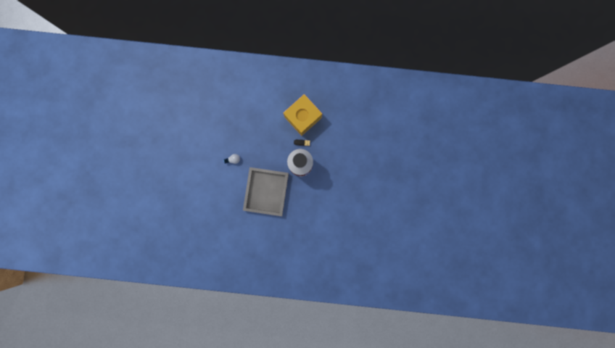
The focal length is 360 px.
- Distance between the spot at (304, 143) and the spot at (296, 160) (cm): 12
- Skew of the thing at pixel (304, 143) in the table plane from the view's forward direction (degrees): 87
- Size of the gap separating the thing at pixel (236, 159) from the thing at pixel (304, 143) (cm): 13
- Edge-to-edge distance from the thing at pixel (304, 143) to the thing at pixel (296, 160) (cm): 2
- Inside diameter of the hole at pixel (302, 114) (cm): 3
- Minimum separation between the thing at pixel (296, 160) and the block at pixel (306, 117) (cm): 4
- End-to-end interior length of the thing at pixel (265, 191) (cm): 9
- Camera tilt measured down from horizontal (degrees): 87
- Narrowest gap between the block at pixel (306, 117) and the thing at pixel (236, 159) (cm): 14
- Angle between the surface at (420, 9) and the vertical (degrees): 0
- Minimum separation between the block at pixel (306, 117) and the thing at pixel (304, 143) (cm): 1
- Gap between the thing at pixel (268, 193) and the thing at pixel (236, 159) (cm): 3
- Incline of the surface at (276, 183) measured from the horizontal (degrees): 0
